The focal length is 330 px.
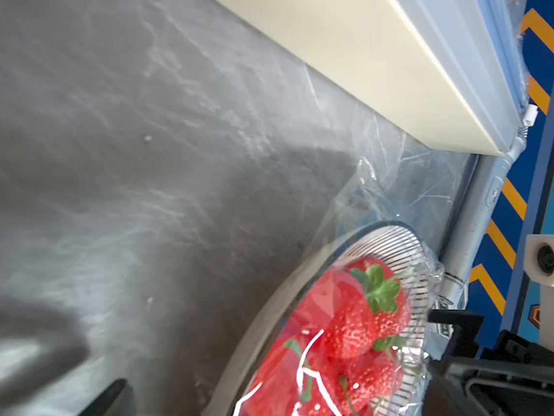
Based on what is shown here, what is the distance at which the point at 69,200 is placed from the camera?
92 mm

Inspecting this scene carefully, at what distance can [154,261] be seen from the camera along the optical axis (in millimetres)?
114

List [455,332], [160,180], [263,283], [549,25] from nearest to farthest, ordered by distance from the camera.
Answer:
[160,180]
[263,283]
[455,332]
[549,25]

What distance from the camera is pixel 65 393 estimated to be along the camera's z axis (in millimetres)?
100

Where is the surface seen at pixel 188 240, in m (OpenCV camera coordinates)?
(-0.033, 0.011, 0.122)

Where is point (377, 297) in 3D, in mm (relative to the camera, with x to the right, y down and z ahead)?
(52, 44, 171)

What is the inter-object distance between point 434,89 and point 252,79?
8.2 centimetres

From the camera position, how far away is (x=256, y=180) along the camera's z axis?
0.143m

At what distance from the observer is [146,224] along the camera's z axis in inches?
4.30

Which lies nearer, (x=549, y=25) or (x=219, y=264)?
(x=219, y=264)

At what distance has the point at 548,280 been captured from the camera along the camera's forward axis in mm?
220

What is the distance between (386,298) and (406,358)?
0.059m

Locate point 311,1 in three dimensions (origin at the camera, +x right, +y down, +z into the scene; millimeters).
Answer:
(10, -57, 97)

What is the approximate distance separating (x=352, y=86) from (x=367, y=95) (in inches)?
0.53

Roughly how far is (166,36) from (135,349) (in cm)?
9.8

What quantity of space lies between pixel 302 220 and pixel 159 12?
107mm

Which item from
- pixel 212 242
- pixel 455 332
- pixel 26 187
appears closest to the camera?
pixel 26 187

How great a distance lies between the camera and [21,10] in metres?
0.077

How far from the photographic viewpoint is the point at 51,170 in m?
0.087

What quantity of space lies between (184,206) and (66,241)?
37 mm

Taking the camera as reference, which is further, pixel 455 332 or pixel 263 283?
pixel 455 332

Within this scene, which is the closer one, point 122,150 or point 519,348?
point 122,150

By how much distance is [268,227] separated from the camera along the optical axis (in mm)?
153
